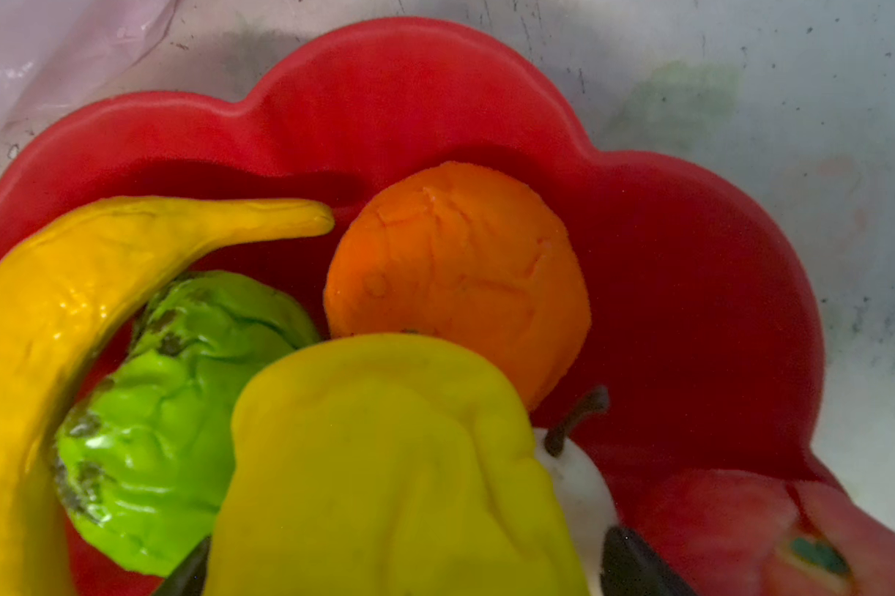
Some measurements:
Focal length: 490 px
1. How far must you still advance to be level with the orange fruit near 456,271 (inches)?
1.4in
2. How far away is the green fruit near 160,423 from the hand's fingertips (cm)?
5.5cm
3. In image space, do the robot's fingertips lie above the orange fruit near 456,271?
no
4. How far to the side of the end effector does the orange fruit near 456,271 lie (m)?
right by 0.011m
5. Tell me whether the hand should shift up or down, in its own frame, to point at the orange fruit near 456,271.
up
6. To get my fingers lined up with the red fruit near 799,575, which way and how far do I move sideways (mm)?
right by 75mm
